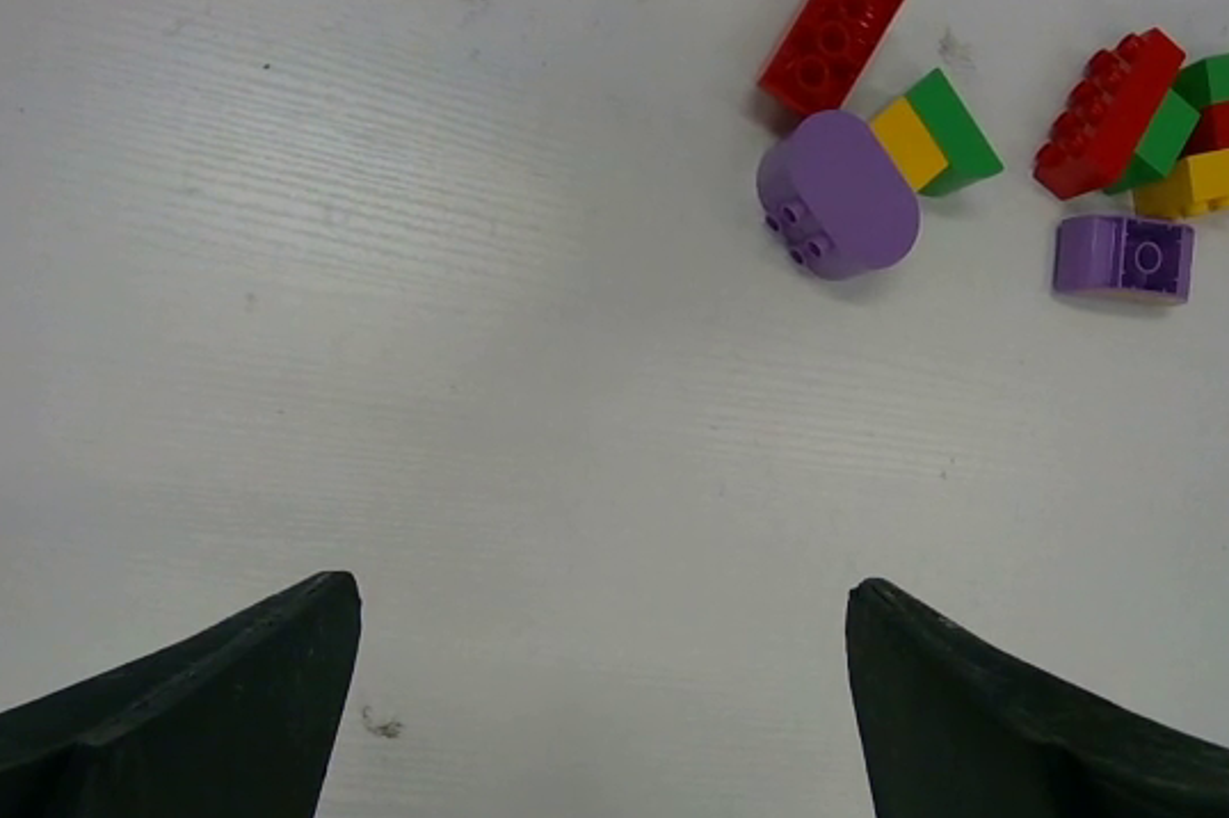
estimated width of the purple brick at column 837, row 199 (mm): 48
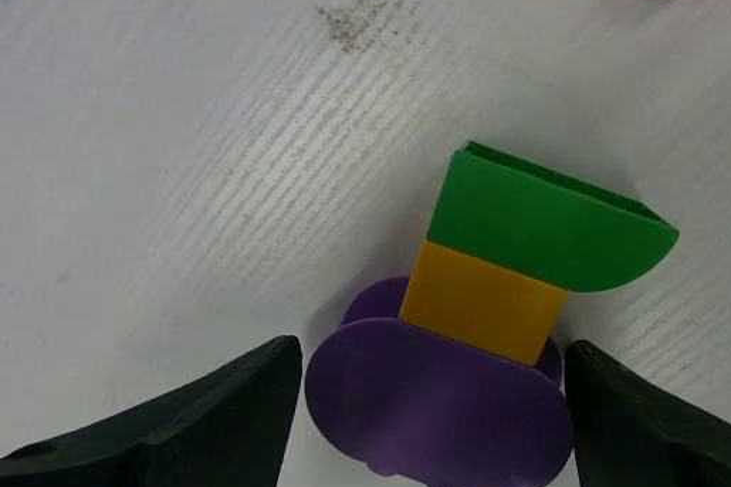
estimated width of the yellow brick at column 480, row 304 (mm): 18
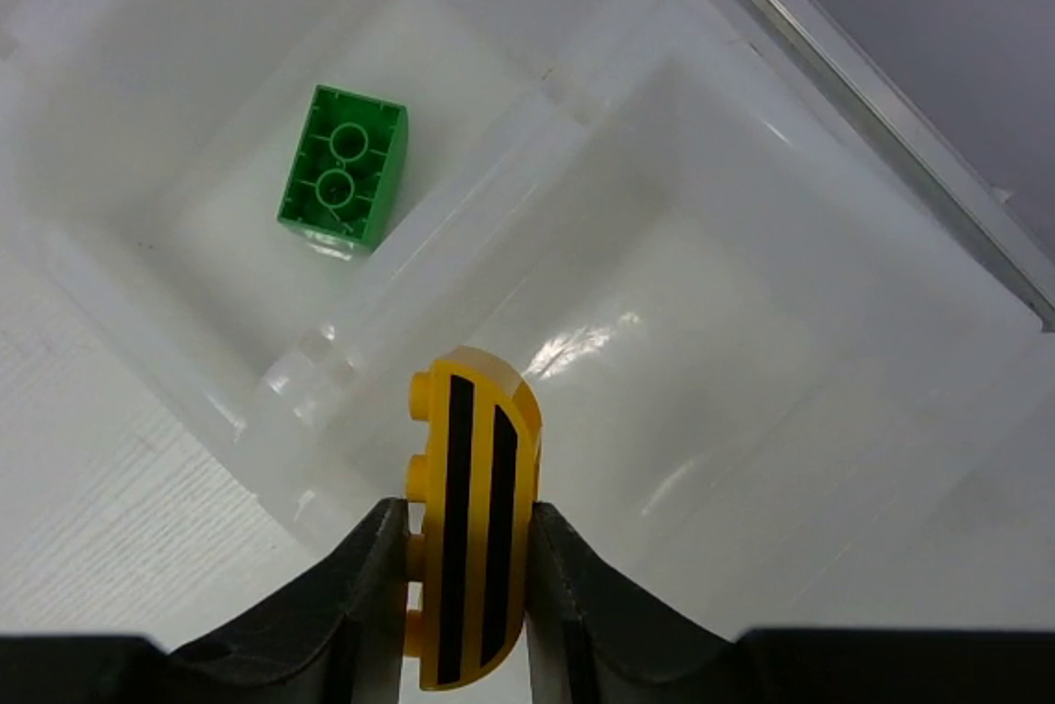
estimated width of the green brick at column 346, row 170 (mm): 35
